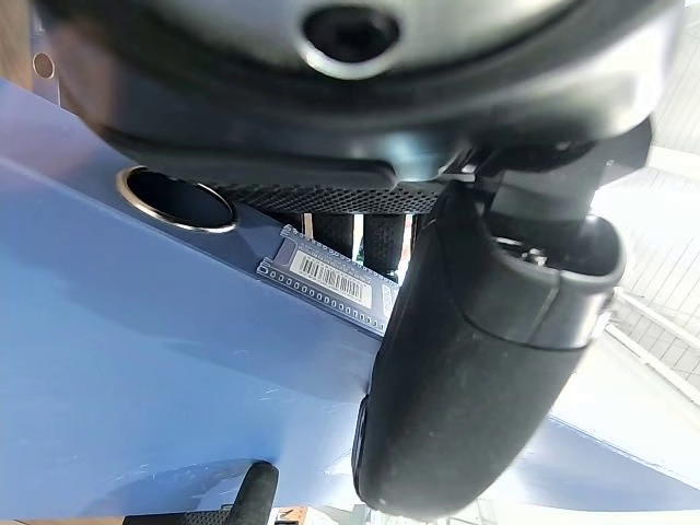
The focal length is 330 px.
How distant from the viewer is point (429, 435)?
80 mm

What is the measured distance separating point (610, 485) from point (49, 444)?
265 mm

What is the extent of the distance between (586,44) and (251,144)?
49mm

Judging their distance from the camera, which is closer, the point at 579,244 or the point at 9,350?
the point at 579,244

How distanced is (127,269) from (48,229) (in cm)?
1.9

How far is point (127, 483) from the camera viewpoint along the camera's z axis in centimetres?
17.1

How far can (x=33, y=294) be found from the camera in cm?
9.1

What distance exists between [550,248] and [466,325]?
0.070 feet

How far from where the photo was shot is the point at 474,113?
0.049 meters

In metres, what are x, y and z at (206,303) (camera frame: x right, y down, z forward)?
(-0.046, 0.008, 0.096)

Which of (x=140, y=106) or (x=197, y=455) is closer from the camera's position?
(x=140, y=106)

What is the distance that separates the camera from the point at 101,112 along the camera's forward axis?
5.1cm

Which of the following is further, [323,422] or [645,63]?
[323,422]

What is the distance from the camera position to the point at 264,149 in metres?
0.055

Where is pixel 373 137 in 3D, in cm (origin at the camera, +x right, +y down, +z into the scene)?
(0.1, -2.2, 5.2)

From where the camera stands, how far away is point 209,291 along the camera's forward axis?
0.094 meters

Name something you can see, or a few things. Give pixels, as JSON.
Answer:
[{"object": "barcode sticker", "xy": [329, 282]}]

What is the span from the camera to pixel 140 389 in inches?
4.87
